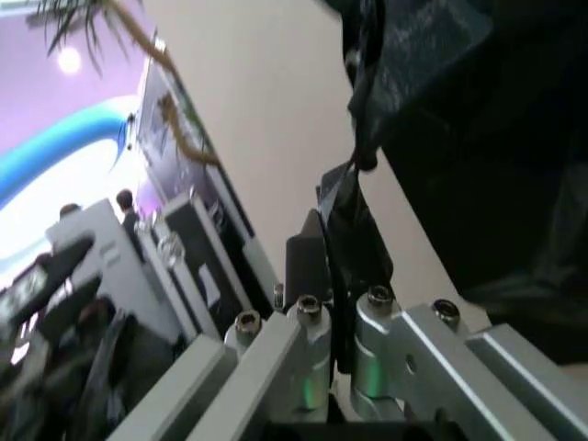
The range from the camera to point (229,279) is 97.7 centimeters.
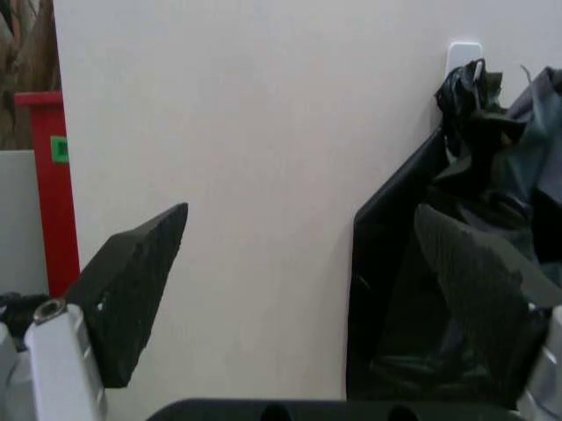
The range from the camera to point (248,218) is 45.7 centimeters.
